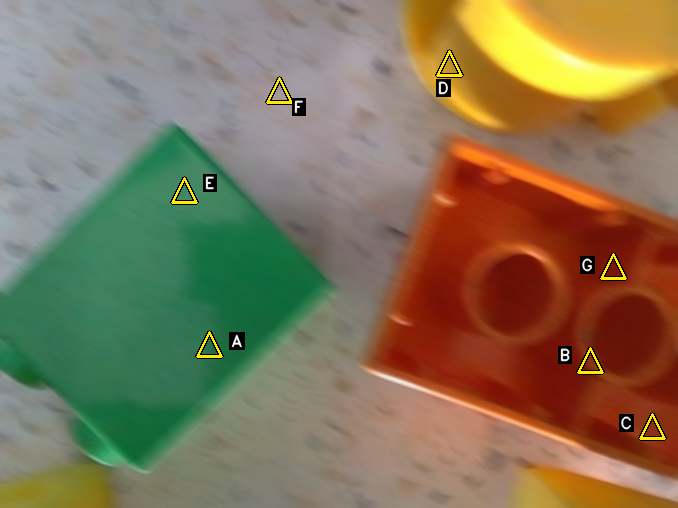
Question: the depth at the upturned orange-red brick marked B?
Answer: 7.4 centimeters.

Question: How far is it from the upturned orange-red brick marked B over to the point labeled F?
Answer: 6.1 centimeters.

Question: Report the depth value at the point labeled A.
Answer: 7.7 centimeters.

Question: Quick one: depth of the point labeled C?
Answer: 8.6 centimeters.

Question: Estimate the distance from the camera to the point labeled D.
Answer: 8.3 centimeters.

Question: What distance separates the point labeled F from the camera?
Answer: 9.3 centimeters.

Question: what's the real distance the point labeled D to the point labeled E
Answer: 4.2 centimeters.

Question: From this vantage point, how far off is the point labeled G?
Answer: 8.4 centimeters.

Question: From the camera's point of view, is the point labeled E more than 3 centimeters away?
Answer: Yes.

